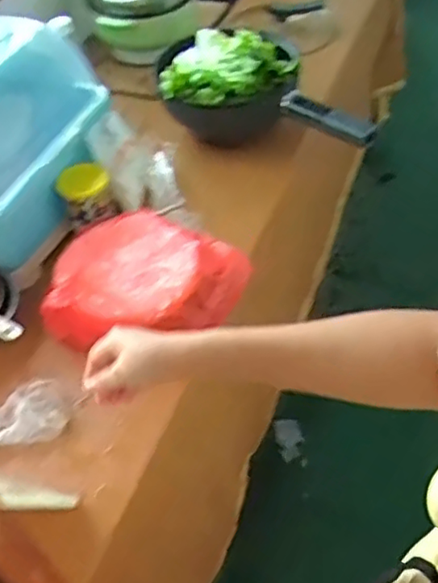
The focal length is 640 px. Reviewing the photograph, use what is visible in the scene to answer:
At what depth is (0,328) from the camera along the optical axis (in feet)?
2.929

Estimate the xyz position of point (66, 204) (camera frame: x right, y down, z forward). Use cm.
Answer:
(-24.4, -13.9, 103.8)

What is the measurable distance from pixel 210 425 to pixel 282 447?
327mm

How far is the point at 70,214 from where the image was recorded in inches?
40.57

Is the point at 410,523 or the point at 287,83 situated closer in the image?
the point at 287,83

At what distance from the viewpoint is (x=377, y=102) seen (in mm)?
2057

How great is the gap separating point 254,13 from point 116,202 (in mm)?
814

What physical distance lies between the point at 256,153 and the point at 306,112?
0.253m

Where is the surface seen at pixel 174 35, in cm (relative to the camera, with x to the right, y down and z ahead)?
(-8.9, -51.7, 130.1)

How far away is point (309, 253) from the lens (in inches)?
65.94

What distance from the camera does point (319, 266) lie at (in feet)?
5.833

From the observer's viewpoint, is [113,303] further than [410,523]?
No

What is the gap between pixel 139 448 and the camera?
84.7 cm

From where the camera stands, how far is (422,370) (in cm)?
46.7

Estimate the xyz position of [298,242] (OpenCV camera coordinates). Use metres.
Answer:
(0.203, -0.125, 1.628)

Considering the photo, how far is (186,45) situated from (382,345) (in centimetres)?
98.6

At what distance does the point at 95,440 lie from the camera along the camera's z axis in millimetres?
834

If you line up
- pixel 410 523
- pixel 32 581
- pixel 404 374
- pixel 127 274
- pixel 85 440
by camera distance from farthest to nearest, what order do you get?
pixel 410 523 > pixel 127 274 > pixel 85 440 > pixel 404 374 > pixel 32 581

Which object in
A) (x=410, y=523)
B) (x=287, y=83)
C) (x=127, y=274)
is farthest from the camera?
(x=410, y=523)

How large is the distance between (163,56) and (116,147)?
1.157 feet

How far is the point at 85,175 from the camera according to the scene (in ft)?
3.422

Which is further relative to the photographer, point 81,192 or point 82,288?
point 81,192

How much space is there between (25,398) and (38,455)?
0.077m
